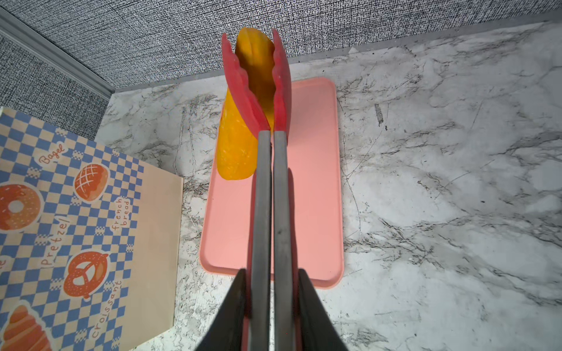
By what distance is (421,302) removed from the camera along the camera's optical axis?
0.276 meters

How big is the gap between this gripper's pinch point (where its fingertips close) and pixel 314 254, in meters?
0.262

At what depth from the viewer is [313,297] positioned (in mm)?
73

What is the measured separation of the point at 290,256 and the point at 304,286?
0.039ft

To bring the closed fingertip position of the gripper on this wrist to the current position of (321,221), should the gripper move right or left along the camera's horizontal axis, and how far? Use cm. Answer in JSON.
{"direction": "right", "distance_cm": 8.7}

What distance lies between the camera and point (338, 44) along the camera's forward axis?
464 millimetres

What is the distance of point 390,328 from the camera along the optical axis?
0.277 m

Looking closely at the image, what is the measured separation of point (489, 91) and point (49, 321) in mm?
692

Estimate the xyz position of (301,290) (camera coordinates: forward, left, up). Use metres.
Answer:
(0.078, -0.011, -0.045)

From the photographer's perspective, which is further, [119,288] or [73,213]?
[119,288]

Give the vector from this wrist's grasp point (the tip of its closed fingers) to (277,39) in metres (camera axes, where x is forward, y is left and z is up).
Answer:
(0.039, -0.004, 0.133)

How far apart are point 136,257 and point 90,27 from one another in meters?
0.579

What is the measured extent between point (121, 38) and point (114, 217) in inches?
19.35

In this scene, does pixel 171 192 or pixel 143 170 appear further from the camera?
pixel 171 192

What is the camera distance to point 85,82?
2.173ft

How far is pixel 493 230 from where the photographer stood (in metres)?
0.276

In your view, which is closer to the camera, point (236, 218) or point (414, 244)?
point (414, 244)

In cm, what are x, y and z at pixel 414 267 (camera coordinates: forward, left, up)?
(29.0, -20.9, -13.7)

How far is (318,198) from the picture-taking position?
1.176 ft

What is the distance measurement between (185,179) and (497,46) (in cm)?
65.9

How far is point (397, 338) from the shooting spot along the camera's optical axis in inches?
10.69

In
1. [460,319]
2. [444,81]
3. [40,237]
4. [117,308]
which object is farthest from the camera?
[444,81]

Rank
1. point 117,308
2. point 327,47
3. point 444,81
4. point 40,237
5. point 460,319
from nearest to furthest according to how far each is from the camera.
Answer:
1. point 40,237
2. point 460,319
3. point 117,308
4. point 444,81
5. point 327,47

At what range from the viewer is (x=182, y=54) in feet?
1.831

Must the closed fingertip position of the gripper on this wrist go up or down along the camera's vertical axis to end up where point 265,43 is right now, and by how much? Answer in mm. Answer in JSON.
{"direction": "up", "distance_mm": 129}

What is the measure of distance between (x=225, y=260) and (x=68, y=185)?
0.257 m

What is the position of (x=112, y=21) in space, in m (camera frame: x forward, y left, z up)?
(0.491, 0.401, 0.347)
